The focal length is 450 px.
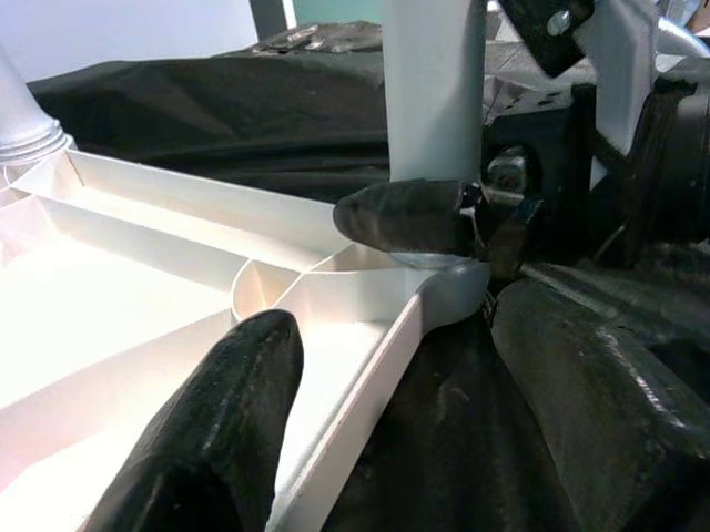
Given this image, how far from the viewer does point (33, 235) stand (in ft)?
0.895

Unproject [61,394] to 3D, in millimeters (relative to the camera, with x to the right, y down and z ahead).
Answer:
(-110, 48, 165)

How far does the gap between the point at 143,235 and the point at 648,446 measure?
0.241 meters

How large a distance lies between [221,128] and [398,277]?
0.268 meters

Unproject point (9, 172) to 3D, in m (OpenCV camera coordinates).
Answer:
(-0.235, -0.062, 0.300)

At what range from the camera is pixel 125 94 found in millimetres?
415

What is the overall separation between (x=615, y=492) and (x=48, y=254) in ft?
1.007

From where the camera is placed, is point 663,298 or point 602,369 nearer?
point 602,369

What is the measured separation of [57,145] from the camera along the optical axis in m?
0.313

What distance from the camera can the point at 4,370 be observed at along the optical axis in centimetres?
19.5

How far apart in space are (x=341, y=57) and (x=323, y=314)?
0.393 metres

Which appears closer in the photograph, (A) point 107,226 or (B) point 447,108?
(B) point 447,108

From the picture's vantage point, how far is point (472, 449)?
16.9cm

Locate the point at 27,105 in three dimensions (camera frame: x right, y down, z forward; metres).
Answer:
(-0.228, -0.109, 0.306)

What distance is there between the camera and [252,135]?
37.0cm

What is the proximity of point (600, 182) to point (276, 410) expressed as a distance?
0.121 meters

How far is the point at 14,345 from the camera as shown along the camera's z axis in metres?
0.211

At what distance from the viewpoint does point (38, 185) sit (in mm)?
299

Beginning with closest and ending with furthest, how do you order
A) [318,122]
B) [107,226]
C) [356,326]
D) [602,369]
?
[602,369] → [356,326] → [107,226] → [318,122]

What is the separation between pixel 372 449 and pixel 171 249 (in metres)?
0.143

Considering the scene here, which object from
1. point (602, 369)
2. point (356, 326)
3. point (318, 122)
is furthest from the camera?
point (318, 122)

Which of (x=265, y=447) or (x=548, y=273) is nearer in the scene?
(x=265, y=447)

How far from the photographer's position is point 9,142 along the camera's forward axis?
30.6cm
